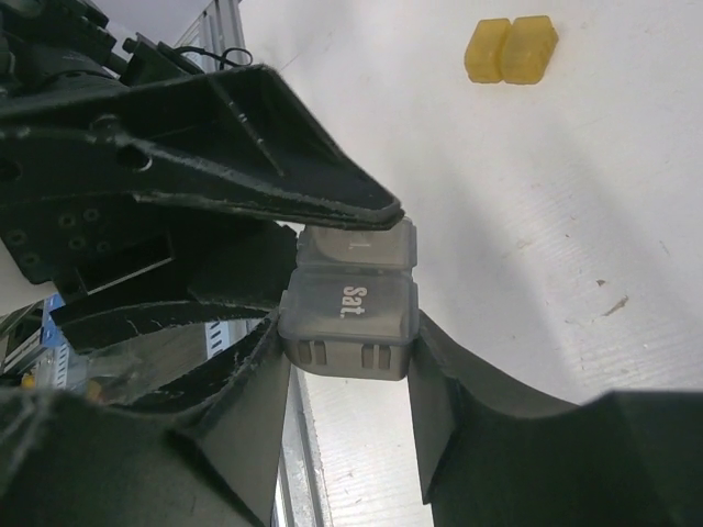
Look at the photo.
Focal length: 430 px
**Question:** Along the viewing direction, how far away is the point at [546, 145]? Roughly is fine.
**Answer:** 11 inches.

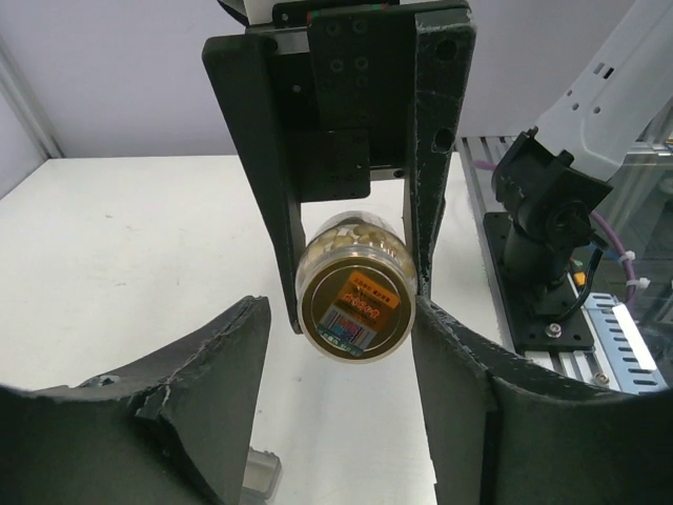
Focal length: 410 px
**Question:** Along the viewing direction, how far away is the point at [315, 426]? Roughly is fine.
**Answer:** 13 inches.

